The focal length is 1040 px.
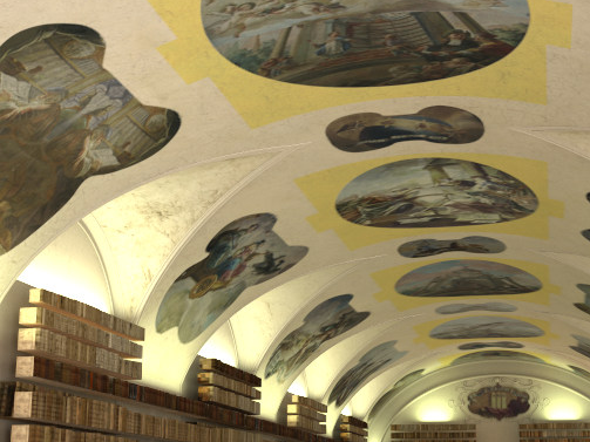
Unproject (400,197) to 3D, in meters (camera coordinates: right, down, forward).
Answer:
(2.00, -0.44, 19.79)

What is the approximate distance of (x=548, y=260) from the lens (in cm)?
2367

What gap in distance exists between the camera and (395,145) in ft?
55.7

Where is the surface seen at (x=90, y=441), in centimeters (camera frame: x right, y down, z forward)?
(-316, 341, 1593)

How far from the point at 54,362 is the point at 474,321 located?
20.7 m

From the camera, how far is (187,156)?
15443 mm

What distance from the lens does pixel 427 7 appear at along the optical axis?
12204 millimetres

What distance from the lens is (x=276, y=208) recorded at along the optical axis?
61.7 feet

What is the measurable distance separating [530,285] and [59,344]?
15195mm

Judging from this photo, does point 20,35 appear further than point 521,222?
No

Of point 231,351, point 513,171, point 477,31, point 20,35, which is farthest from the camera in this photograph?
point 231,351

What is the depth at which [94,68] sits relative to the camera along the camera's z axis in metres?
12.4

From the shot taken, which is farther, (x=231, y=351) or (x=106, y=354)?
(x=231, y=351)

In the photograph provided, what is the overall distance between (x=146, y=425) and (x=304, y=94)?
7.00 meters

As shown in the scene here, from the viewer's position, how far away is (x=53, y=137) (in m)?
13.1

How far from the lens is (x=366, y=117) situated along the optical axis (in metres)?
15.7

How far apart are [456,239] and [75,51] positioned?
12.9m

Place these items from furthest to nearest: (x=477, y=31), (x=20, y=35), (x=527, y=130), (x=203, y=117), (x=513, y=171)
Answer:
(x=513, y=171) → (x=527, y=130) → (x=203, y=117) → (x=477, y=31) → (x=20, y=35)

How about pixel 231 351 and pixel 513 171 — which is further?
pixel 231 351

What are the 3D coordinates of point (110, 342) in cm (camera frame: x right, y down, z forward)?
(-302, 200, 1695)

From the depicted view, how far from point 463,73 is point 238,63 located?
3.02 m

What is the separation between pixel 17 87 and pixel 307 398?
20.1 meters

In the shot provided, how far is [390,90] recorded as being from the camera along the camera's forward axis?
14749 mm
